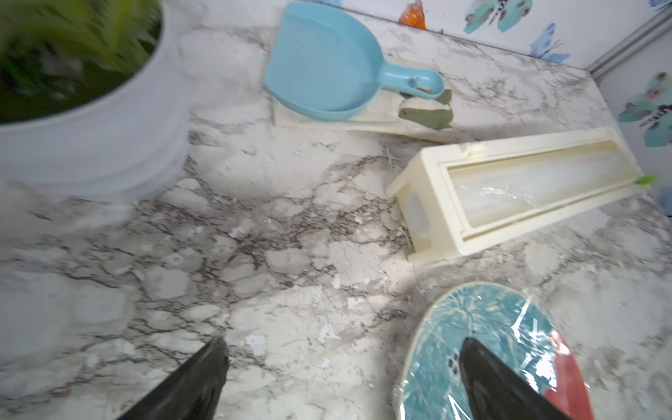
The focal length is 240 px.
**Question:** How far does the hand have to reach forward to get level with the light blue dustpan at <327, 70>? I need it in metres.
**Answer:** Approx. 0.270 metres

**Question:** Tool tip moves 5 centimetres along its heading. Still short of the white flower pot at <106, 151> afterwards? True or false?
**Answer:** True

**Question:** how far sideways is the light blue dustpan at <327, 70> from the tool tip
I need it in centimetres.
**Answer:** Left: 1.4 centimetres

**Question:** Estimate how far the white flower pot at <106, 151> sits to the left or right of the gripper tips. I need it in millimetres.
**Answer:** Left: 122 millimetres

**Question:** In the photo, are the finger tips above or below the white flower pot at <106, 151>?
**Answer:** Below

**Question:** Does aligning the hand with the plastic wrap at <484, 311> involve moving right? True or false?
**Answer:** True

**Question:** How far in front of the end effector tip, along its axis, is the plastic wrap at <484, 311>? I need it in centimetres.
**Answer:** Approx. 11.3 centimetres

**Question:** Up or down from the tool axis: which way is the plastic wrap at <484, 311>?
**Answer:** Down

